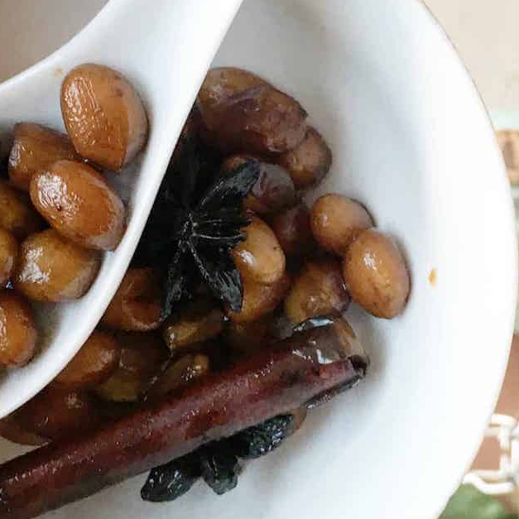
(1) Give the true size of the star anise at (199,225) along its longest axis.
Solution: Best guess, 2.4 centimetres.
(2) What's the camera's distance to the star anise at (199,225)?
Solution: It's about 24.9 centimetres away.
